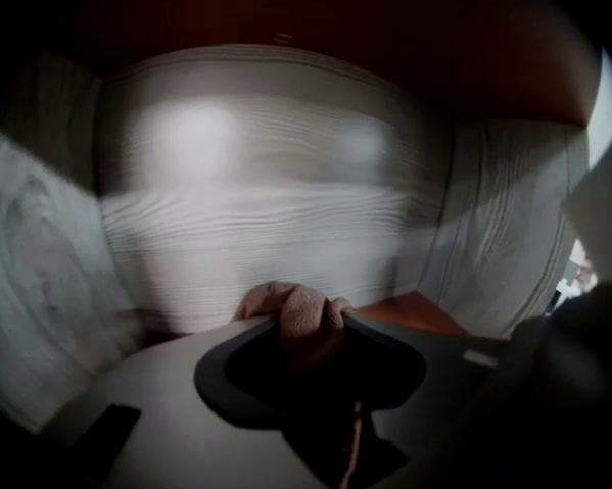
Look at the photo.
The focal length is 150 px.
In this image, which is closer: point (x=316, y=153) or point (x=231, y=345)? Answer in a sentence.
Between point (x=316, y=153) and point (x=231, y=345), the one closer to the camera is point (x=231, y=345).
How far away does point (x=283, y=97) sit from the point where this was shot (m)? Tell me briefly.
The distance from the camera to point (x=283, y=97) is 0.065 m.
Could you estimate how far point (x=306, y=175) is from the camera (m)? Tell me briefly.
The camera sees point (x=306, y=175) at a depth of 0.087 m.
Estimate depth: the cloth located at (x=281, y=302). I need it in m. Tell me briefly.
The depth of the cloth located at (x=281, y=302) is 0.104 m.
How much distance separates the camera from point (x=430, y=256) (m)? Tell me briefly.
The camera's distance to point (x=430, y=256) comes out to 0.156 m.
